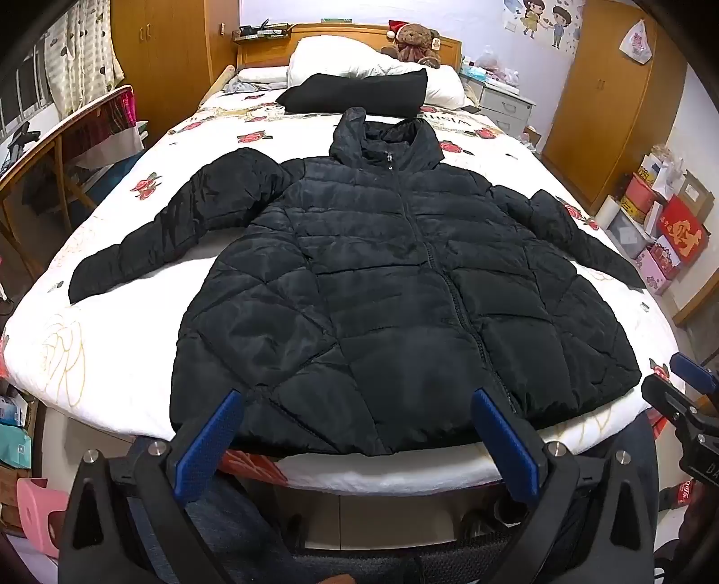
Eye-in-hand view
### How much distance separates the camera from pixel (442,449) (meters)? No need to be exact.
Around 0.19 m

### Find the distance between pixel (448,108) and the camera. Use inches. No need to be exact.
Around 41 in

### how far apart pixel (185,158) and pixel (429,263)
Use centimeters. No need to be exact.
Around 74 cm

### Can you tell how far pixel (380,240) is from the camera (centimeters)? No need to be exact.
Around 34 cm

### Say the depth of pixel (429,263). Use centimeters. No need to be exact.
Around 30 cm

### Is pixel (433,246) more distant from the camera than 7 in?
Yes

